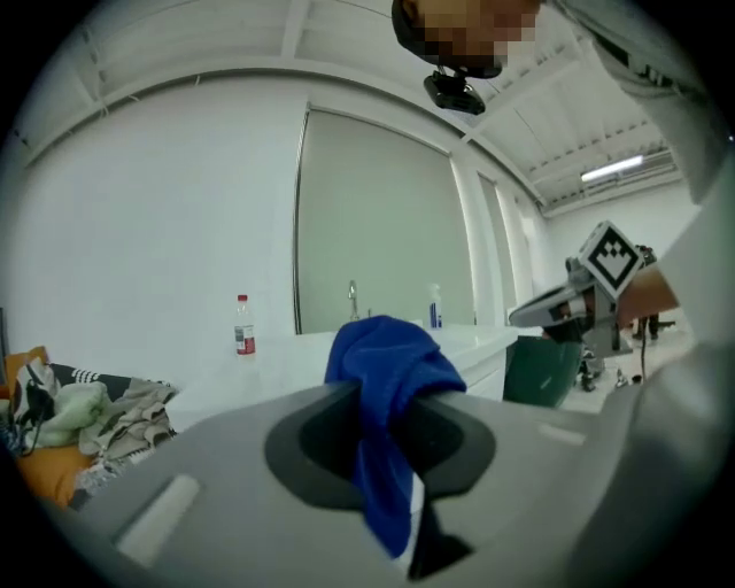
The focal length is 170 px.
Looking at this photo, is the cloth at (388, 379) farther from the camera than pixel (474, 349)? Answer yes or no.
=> No.
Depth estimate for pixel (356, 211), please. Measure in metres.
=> 1.056
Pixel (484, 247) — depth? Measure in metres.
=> 1.424
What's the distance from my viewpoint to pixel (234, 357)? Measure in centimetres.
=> 46.0
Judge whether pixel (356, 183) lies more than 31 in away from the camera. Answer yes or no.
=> Yes.
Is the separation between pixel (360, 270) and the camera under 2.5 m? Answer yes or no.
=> Yes.
